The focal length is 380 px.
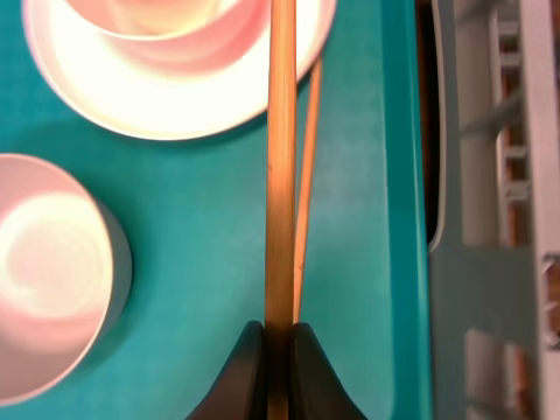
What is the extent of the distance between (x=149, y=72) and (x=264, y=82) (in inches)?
2.80

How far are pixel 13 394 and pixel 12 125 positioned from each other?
164 millimetres

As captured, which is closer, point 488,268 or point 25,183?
point 488,268

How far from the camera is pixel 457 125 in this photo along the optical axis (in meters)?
0.178

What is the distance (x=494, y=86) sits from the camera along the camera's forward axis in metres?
0.162

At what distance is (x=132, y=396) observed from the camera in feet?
0.712

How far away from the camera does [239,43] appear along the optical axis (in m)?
0.225

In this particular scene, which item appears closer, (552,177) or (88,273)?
(552,177)

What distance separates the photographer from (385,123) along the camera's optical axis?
0.227 meters

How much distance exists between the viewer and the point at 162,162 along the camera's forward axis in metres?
0.232

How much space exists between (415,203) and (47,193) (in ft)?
0.697

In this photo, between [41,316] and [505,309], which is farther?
[41,316]

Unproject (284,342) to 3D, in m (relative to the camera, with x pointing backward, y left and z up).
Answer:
(-0.094, -0.001, -0.033)

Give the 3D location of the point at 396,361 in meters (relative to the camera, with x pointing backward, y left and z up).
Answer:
(-0.210, -0.064, -0.084)

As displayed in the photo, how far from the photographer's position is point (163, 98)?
0.223m

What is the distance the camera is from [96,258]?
0.222m

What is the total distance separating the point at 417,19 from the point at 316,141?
0.095 m

